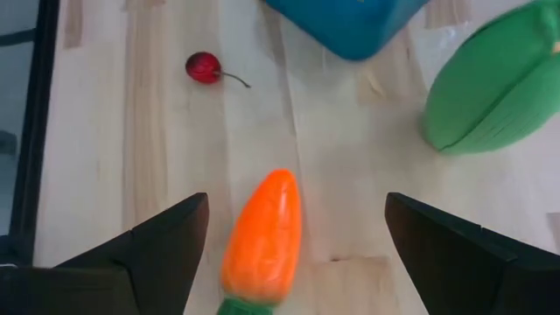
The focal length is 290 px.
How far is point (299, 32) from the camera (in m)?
0.204
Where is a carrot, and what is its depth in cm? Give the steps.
Pixel: (267, 231)
Opposite edges: (230, 238), (300, 249)
Span in pixels = sqrt((300 - 230)^2 + (249 - 238)^2) = 71 px
Physical span: about 3.6 cm
Distance = focal length * physical span / span in pixels = 290 * 3.6 / 71 = 14.7 cm
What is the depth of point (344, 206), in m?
0.171
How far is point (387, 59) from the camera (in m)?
0.191
